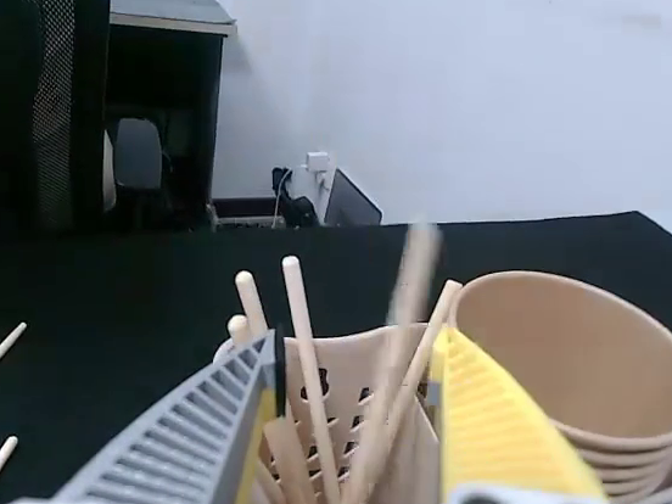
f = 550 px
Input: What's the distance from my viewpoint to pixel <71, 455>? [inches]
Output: 13.4 inches or so.
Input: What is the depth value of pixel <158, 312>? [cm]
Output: Estimated at 47.1 centimeters.
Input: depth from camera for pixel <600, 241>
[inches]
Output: 26.6 inches or so.
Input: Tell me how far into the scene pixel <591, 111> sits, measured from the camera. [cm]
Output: Maybe 79.2 centimeters.
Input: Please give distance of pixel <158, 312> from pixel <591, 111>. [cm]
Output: Looks like 65.8 centimeters.
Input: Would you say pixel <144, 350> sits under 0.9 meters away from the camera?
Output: Yep
